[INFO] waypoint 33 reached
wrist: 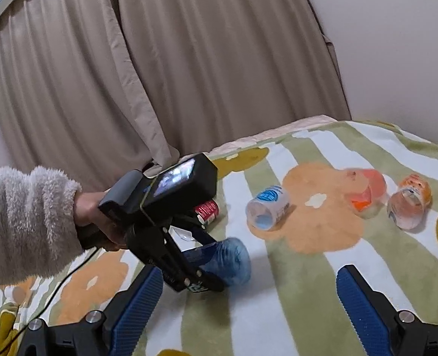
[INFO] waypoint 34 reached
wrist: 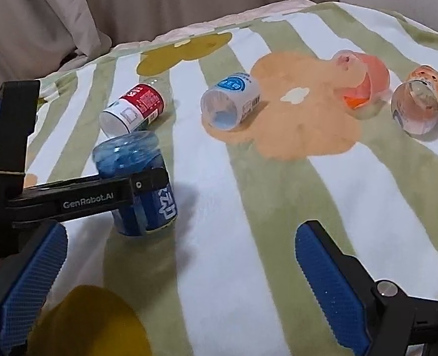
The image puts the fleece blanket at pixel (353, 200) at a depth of 0.249 meters.
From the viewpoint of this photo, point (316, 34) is 0.514 meters away.
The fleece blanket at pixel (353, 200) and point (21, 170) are 0.256 meters apart.
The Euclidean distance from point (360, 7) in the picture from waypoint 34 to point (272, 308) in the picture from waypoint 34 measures 0.607 meters.
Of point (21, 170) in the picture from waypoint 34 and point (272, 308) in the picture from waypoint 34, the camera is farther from point (272, 308) in the picture from waypoint 34.
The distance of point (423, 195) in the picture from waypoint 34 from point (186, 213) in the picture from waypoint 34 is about 0.226 meters.
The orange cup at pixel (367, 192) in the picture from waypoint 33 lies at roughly 0.329 meters from the camera.
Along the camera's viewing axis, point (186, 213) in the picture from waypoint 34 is 0.299 meters out.
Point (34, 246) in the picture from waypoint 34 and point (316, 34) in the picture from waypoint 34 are 0.574 meters apart.
